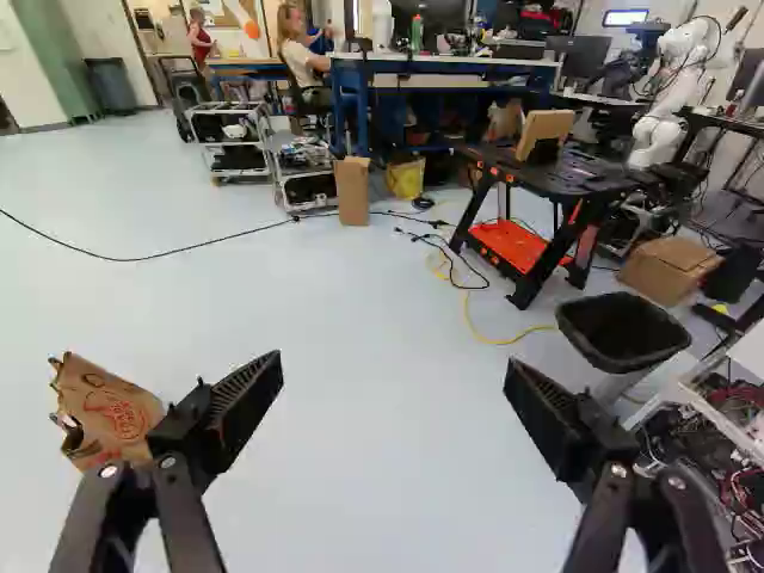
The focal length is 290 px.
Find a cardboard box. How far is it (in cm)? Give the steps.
Location: (352, 192)
Edges: (350, 224), (351, 156)
Apparent size = √((351 - 350)² + (224 - 156)²) = 68 px
True size ≈ 49.1 cm
Distance = focal length · true size / apparent size = 290 · 49.1 / 68 = 209.4 cm
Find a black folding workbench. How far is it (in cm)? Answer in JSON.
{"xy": [552, 178], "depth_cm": 130.4}
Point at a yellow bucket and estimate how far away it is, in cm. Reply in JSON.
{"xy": [406, 176], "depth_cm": 256.9}
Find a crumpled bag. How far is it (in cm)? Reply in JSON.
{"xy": [110, 417], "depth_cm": 82.7}
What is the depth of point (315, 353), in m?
1.307
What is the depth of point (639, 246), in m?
1.672
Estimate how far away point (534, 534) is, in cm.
80.0
